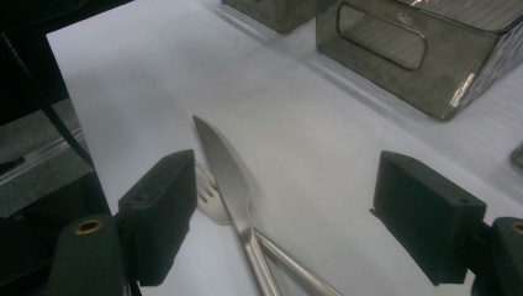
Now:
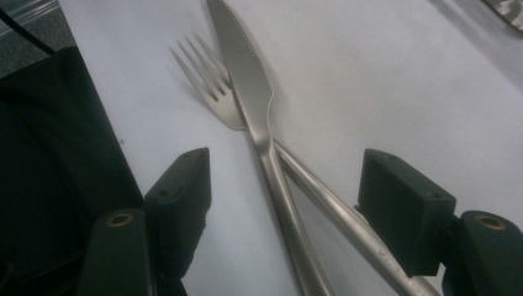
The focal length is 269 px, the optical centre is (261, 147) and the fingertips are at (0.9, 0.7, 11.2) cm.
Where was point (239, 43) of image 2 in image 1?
[222, 154]
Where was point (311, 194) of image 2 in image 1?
[295, 276]
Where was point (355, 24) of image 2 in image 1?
[313, 128]
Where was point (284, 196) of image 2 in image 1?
[267, 279]
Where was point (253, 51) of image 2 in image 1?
[233, 159]
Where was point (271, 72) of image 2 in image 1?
[250, 173]
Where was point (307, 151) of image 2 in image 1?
[285, 235]
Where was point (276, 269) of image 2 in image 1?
out of view
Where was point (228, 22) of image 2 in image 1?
[213, 140]
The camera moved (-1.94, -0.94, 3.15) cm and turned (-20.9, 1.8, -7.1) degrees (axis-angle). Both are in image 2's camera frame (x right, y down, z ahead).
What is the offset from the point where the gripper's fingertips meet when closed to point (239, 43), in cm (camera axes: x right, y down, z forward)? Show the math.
Match in image 1: (222, 154)
Lens distortion: small
Without the rotation = (222, 154) rotated by (20.9, -1.8, 7.1) degrees = (216, 46)
Disparity in x = 216 - 239 = -23 px
Pixels from centre = 216 - 261 = -45 px
Depth = (focal length * move right - pixels from centre * move ahead) / disparity = (269 * (-1.94) - (-45) * 3.15) / (-23) = (-521.86 - (-141.75)) / (-23) = -380.11 / (-23) = 16.5 cm
Right of the camera = (x - centre x) * depth / focal length = (239 - 261) * 16.5 / 269 = -1.3 cm
Down from the camera = (y - centre y) * depth / focal length = (43 - 147) * 16.5 / 269 = -6.4 cm
From the fingertips = (right, down, depth) - fingertips = (-1.3, -6.4, 16.5) - (0.9, 0.7, 11.2) = (-2.2, -7.1, 5.3) cm
Between the fingers? no
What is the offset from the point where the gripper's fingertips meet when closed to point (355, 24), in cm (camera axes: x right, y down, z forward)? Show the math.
Match in image 1: (313, 128)
Lens distortion: small
Without the rotation = (313, 128) rotated by (20.9, -1.8, 7.1) degrees = (317, 30)
Disparity in x = 317 - 355 = -38 px
Pixels from centre = 317 - 261 = 56 px
Depth = (focal length * move right - pixels from centre * move ahead) / disparity = (269 * (-1.94) - 56 * 3.15) / (-38) = (-521.86 - 176.4) / (-38) = -698.26 / (-38) = 18.4 cm
Right of the camera ~ 6.5 cm
Down from the camera ~ -8.6 cm
From the fingertips = (right, down, depth) - fingertips = (6.5, -8.6, 18.4) - (0.9, 0.7, 11.2) = (5.6, -9.3, 7.2) cm
Between the fingers? no
